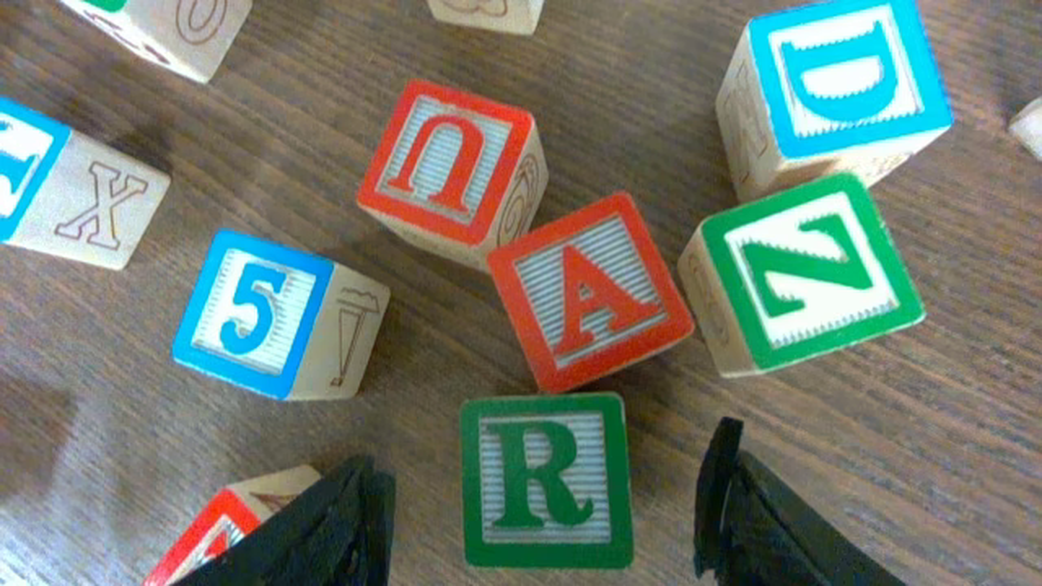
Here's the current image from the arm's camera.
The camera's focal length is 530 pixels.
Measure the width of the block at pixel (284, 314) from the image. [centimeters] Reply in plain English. For the block at pixel (284, 314), the width is 4.0 centimeters.
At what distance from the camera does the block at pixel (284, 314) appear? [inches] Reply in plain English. The z-distance from the camera to the block at pixel (284, 314) is 4.2 inches.
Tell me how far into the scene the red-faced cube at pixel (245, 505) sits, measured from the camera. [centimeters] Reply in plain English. The camera sees the red-faced cube at pixel (245, 505) at a depth of 10.2 centimeters.
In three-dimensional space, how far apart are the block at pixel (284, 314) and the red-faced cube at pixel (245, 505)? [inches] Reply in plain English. The distance separating the block at pixel (284, 314) and the red-faced cube at pixel (245, 505) is roughly 1.5 inches.
